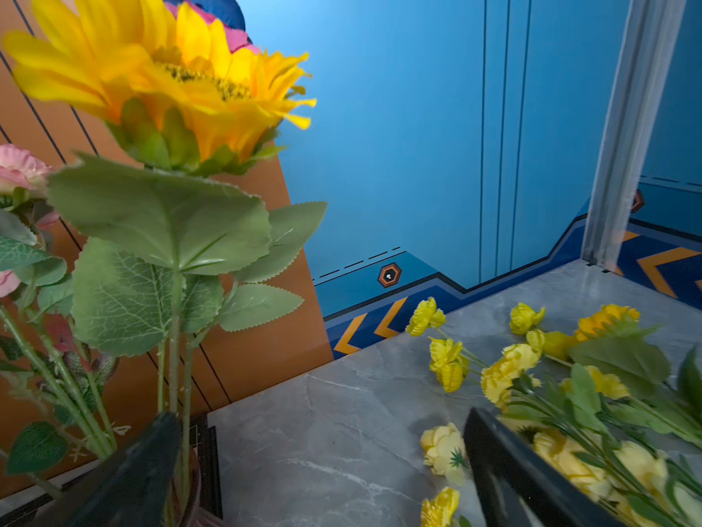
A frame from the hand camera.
Estimate how far from the lens point (586, 66) is. Measure in centimeters. Tell me briefly.
=> Relative to the camera, point (586, 66) sits at a depth of 49.7 cm.
Quick one: depth of point (98, 396)? Measure in centimeters. Tell me briefly.
=> Point (98, 396) has a depth from the camera of 19.8 cm.
I want to know how far point (291, 233) is from the camera. Measure in centimeters. Tell me briefly.
=> Point (291, 233) is at a depth of 18.9 cm.
Looking at this photo, is point (510, 484) farther from the camera than point (495, 219)? Reply YES or NO.
=> NO
Estimate depth: point (186, 236). Measure in centimeters. Tell me briefly.
=> Point (186, 236) appears at a camera distance of 11.3 cm.
How far back from the lens is point (349, 293)? Measure in centimeters. Tell me briefly.
=> From the viewpoint of this photo, point (349, 293) is 51.7 cm away.
Tell me the distance between point (291, 233) and point (586, 66). Measure in centimeters. Tell me briefly.
=> The straight-line distance between point (291, 233) and point (586, 66) is 58.0 cm.
What's the distance between point (510, 484) and point (186, 236)? Measure in centimeters. Tell me briefly.
=> The actual distance between point (510, 484) and point (186, 236) is close to 12.9 cm.
